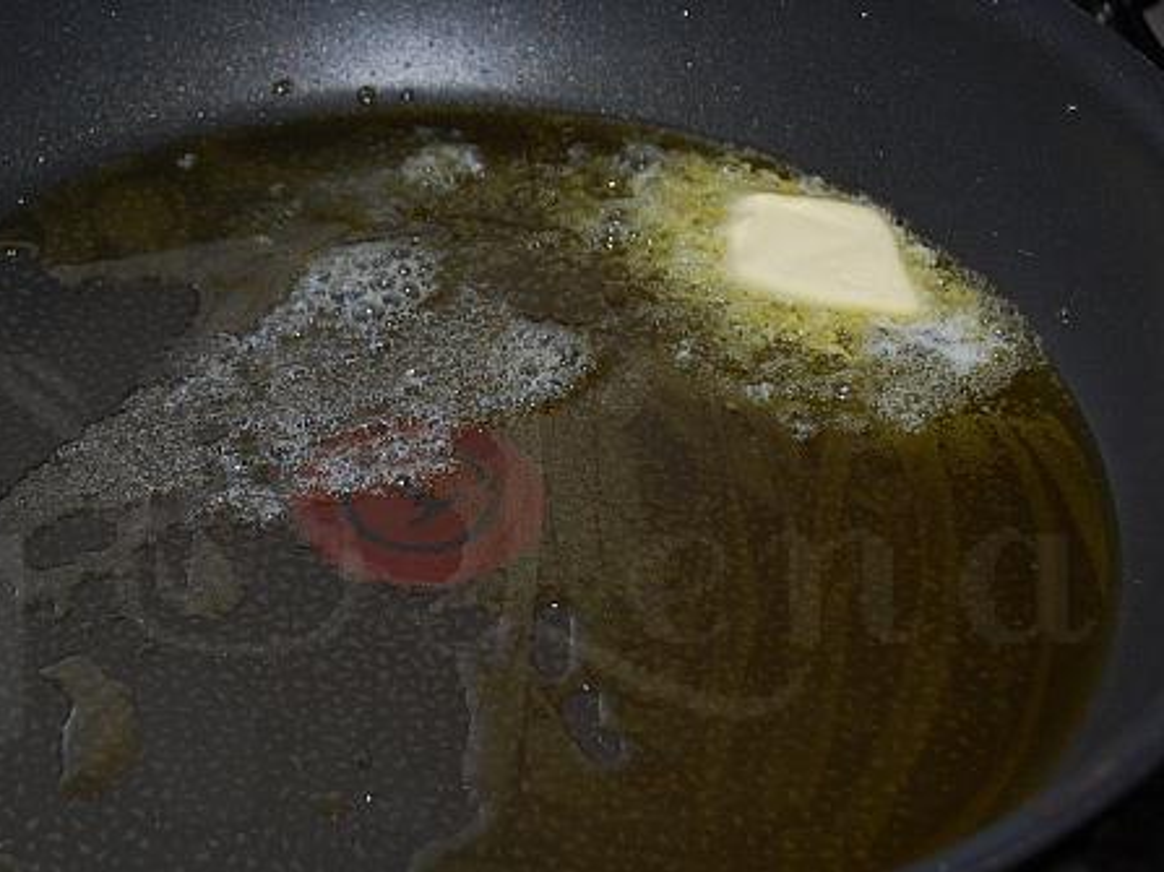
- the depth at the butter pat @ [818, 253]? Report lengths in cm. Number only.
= 48.9
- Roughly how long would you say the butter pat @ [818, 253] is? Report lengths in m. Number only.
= 0.035
